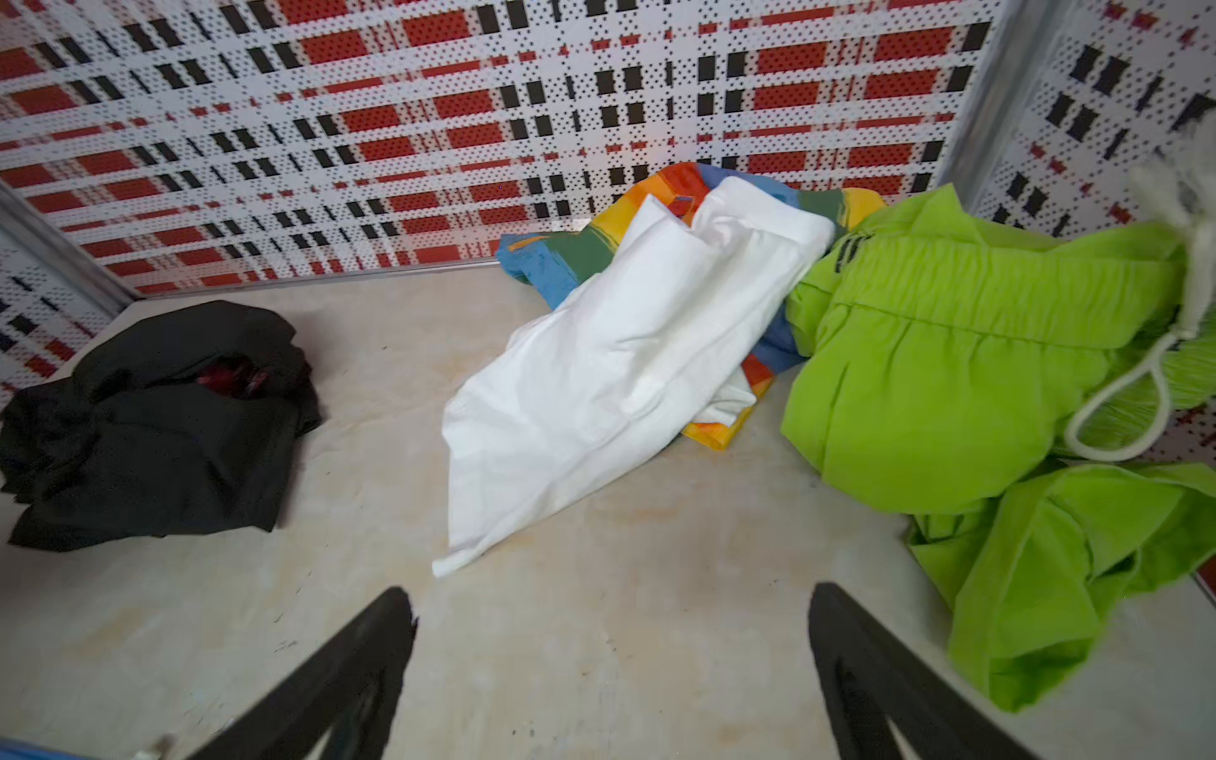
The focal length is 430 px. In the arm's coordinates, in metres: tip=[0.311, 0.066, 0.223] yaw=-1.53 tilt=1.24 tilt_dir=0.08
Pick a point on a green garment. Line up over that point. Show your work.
Green garment: at (1091, 534)
Where the gripper would land: (658, 735)
Gap right in the image ≈ 0.237 m
Gap up in the image ≈ 0.065 m
Image right, in the arm's axes = (cos(yaw), sin(yaw)) = (cos(-1.53), sin(-1.53)) = (0.041, -0.999)
Image up, in the arm's axes = (-sin(yaw), cos(yaw)) = (0.999, 0.041)
Move = gap right × image right + gap up × image up = 0.237 × (0.041, -0.999) + 0.065 × (0.999, 0.041) = (0.075, -0.234) m
New position = tip + move = (0.311, 0.066) + (0.075, -0.234) = (0.386, -0.168) m
Distance to move = √(0.075² + (-0.234)²) = 0.246 m
Lined up already (within 0.02 m)? 0.246 ≥ 0.02, so no
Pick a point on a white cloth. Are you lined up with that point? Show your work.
White cloth: at (601, 378)
Where the gripper would land: (658, 735)
Gap right in the image ≈ -0.023 m
Gap up in the image ≈ 0.193 m
Image right, in the arm's axes = (cos(yaw), sin(yaw)) = (cos(-1.53), sin(-1.53)) = (0.041, -0.999)
Image up, in the arm's axes = (-sin(yaw), cos(yaw)) = (0.999, 0.041)
Move = gap right × image right + gap up × image up = -0.023 × (0.041, -0.999) + 0.193 × (0.999, 0.041) = (0.192, 0.031) m
New position = tip + move = (0.311, 0.066) + (0.192, 0.031) = (0.503, 0.097) m
Distance to move = √(0.192² + 0.031²) = 0.194 m
Lined up (within 0.02 m)? 0.194 ≥ 0.02, so no
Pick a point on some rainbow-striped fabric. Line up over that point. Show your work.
Rainbow-striped fabric: at (551, 259)
Where the gripper would land: (658, 735)
Gap right in the image ≈ -0.086 m
Gap up in the image ≈ 0.391 m
Image right, in the arm's axes = (cos(yaw), sin(yaw)) = (cos(-1.53), sin(-1.53)) = (0.041, -0.999)
Image up, in the arm's axes = (-sin(yaw), cos(yaw)) = (0.999, 0.041)
Move = gap right × image right + gap up × image up = -0.086 × (0.041, -0.999) + 0.391 × (0.999, 0.041) = (0.387, 0.102) m
New position = tip + move = (0.311, 0.066) + (0.387, 0.102) = (0.698, 0.168) m
Distance to move = √(0.387² + 0.102²) = 0.400 m
Lined up already (within 0.02 m)? 0.400 ≥ 0.02, so no
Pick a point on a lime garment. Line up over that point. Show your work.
Lime garment: at (964, 325)
Where the gripper would land: (658, 735)
Gap right in the image ≈ 0.196 m
Gap up in the image ≈ 0.156 m
Image right, in the arm's axes = (cos(yaw), sin(yaw)) = (cos(-1.53), sin(-1.53)) = (0.041, -0.999)
Image up, in the arm's axes = (-sin(yaw), cos(yaw)) = (0.999, 0.041)
Move = gap right × image right + gap up × image up = 0.196 × (0.041, -0.999) + 0.156 × (0.999, 0.041) = (0.164, -0.189) m
New position = tip + move = (0.311, 0.066) + (0.164, -0.189) = (0.475, -0.123) m
Distance to move = √(0.164² + (-0.189)²) = 0.250 m
Lined up already (within 0.02 m)? 0.250 ≥ 0.02, so no
